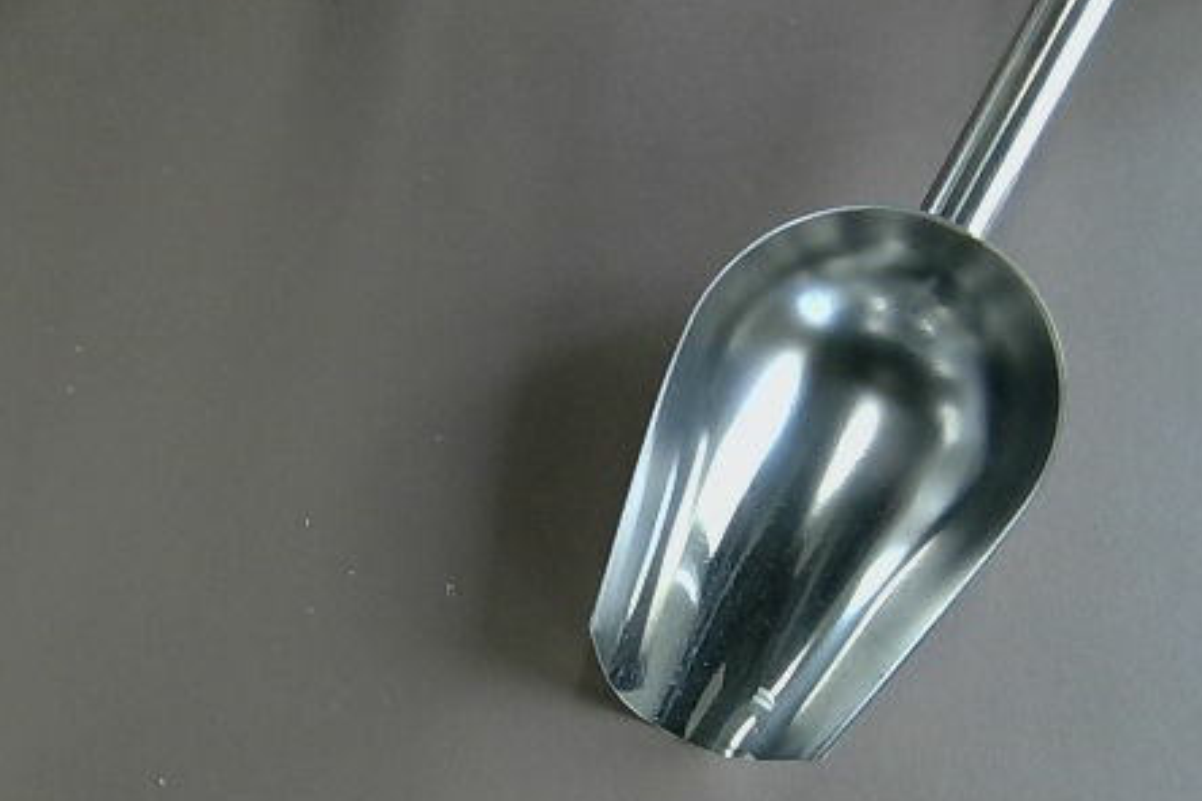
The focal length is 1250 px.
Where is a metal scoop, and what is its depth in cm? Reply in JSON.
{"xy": [862, 399], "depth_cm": 33.3}
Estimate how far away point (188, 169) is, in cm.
36.3
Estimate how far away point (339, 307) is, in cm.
35.7
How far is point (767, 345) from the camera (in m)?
0.328
